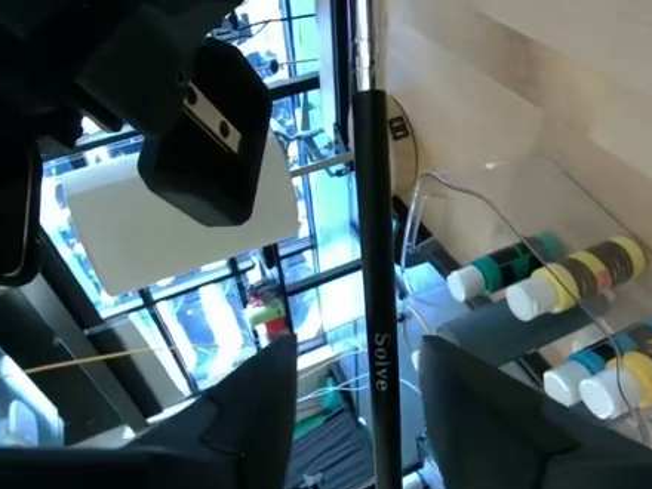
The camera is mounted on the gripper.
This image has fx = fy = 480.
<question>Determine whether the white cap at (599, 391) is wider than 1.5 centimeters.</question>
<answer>Yes</answer>
